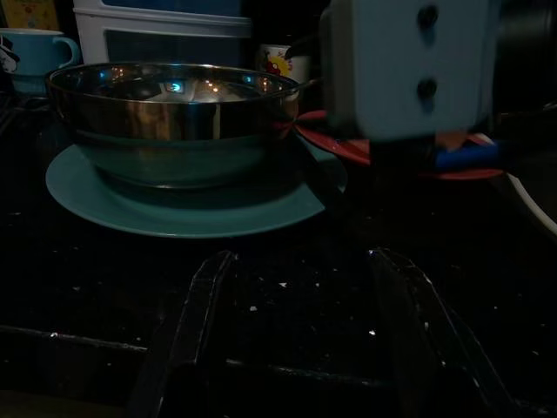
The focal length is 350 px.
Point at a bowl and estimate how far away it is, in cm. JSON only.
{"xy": [155, 125], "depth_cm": 19.5}
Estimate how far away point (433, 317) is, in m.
0.073
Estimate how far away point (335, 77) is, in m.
0.102
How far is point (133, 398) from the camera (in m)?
0.060
